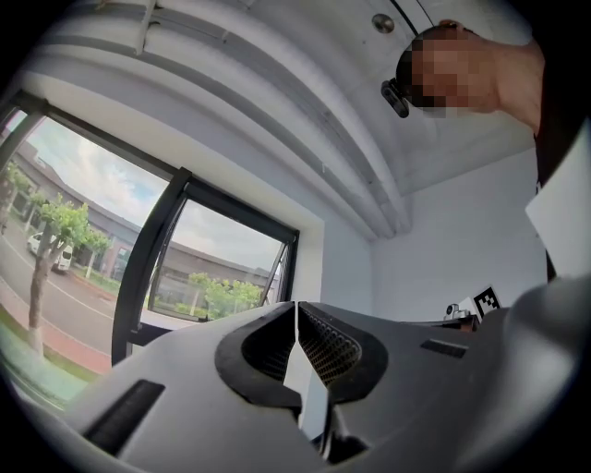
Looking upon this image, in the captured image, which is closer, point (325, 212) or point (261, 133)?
point (261, 133)

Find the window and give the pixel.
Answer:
[222,269]

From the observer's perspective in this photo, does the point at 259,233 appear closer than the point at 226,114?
No

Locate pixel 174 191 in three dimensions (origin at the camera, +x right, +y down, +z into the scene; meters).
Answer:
(-0.637, -0.236, 0.575)

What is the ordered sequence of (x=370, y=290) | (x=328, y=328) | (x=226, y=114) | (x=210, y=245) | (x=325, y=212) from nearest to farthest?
(x=328, y=328), (x=226, y=114), (x=210, y=245), (x=325, y=212), (x=370, y=290)

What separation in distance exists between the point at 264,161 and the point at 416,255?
166.8 centimetres

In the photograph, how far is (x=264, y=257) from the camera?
1097 mm

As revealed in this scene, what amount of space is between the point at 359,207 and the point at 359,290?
73.8 cm

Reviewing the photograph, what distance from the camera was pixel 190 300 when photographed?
75.3 centimetres

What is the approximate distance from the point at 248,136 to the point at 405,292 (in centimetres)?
186.8

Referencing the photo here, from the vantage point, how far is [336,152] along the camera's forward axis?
2.356 ft

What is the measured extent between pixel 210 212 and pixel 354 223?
1.26 meters

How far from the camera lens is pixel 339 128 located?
1.58m

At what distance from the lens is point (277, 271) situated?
3.661 ft

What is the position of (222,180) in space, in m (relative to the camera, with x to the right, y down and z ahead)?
(-0.422, -0.323, 0.716)

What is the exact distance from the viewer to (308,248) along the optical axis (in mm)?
994

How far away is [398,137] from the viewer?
150.4cm

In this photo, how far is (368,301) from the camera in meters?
1.26
